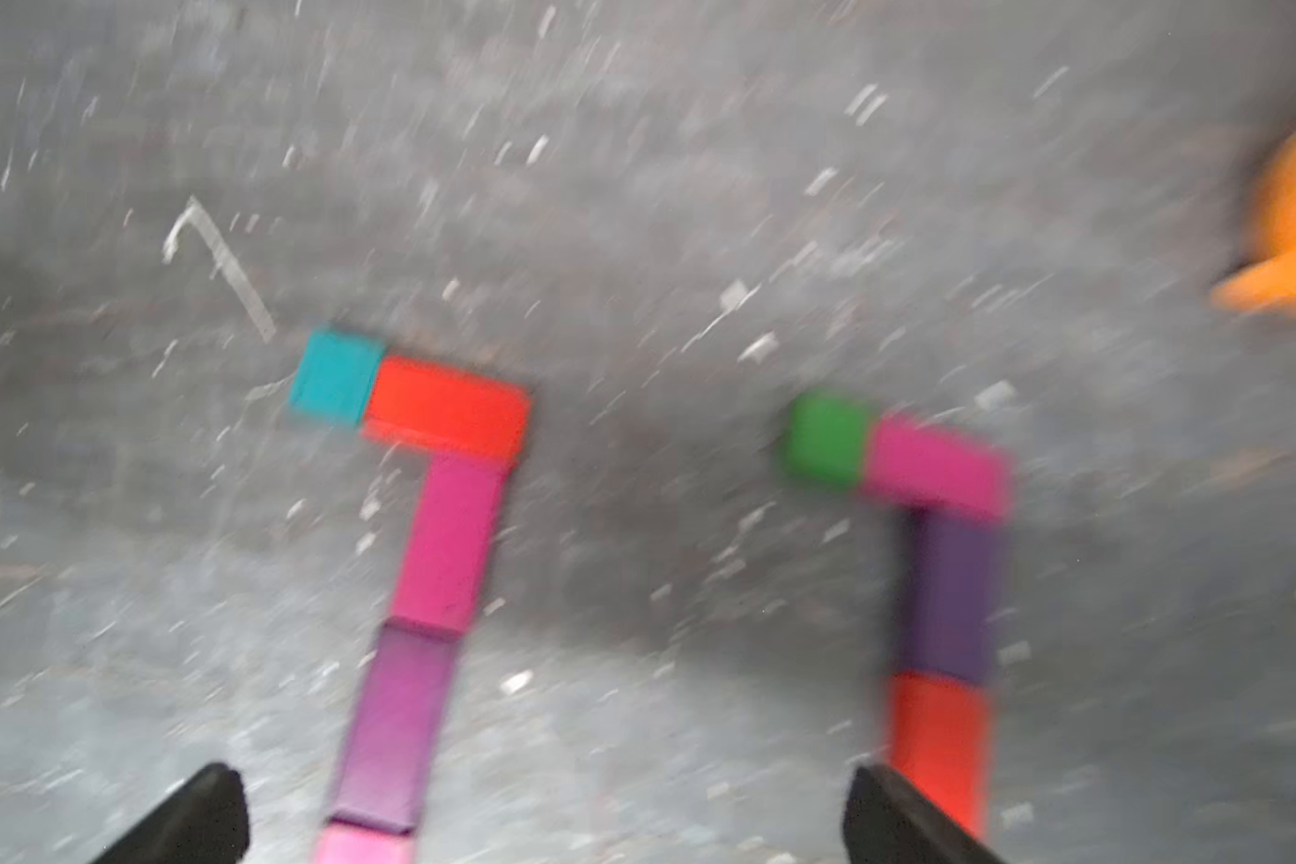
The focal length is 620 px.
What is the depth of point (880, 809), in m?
0.086
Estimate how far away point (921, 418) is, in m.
0.275
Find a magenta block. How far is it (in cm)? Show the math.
Location: (463, 484)
Endpoints: (411, 534), (488, 553)
Span in pixels = sqrt((488 - 411)^2 + (553 - 534)^2) = 79 px
True span ≈ 2.9 cm
Depth = focal length * true span / span in pixels = 620 * 2.9 / 79 = 22.8 cm
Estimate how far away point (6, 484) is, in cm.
23.5
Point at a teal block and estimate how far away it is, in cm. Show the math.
Location: (340, 364)
Endpoints: (322, 418), (350, 335)
Span in pixels = sqrt((350 - 322)^2 + (418 - 335)^2) = 88 px
True span ≈ 3.2 cm
Depth = focal length * true span / span in pixels = 620 * 3.2 / 88 = 22.5 cm
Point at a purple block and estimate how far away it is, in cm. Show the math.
Location: (401, 703)
Endpoints: (354, 718), (437, 738)
Span in pixels = sqrt((437 - 354)^2 + (738 - 718)^2) = 85 px
True span ≈ 3.0 cm
Depth = focal length * true span / span in pixels = 620 * 3.0 / 85 = 21.9 cm
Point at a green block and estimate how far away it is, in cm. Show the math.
Location: (826, 422)
Endpoints: (816, 481), (837, 395)
Span in pixels = sqrt((837 - 816)^2 + (481 - 395)^2) = 89 px
True span ≈ 3.5 cm
Depth = focal length * true span / span in pixels = 620 * 3.5 / 89 = 24.4 cm
